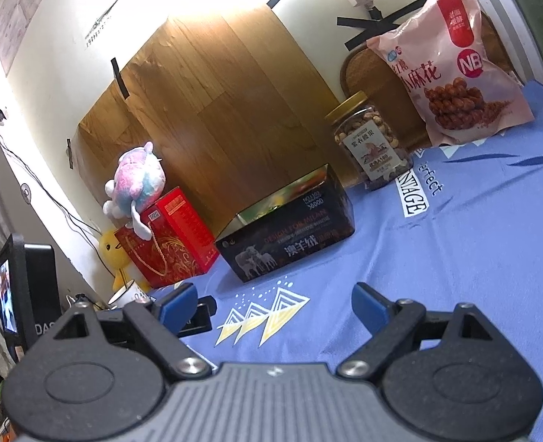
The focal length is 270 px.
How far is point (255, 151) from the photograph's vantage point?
23.14 inches

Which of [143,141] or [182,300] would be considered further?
[143,141]

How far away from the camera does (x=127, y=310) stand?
0.249 ft

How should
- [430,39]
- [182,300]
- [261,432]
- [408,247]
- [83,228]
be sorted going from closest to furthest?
[261,432], [182,300], [408,247], [430,39], [83,228]

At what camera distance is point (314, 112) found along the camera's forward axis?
515 mm

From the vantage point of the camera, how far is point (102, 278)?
844 millimetres

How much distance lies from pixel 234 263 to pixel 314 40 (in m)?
0.444

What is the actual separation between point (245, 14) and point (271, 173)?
353mm

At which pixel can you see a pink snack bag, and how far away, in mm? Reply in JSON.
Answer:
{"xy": [451, 71], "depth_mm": 295}

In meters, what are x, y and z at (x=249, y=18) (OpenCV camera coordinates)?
(-0.043, -0.401, 0.441)

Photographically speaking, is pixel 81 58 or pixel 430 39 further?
pixel 81 58

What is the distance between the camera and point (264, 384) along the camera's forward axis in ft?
0.161

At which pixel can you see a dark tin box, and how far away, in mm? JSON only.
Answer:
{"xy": [288, 235], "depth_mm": 395}

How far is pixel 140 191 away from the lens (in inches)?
21.84

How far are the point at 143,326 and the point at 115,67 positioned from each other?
0.737 m

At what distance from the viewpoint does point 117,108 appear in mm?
605

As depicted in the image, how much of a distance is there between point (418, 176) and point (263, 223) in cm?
24.0

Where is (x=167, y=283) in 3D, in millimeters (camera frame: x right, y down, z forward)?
(-272, 163, 677)

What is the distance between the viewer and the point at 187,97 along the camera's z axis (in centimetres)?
55.4
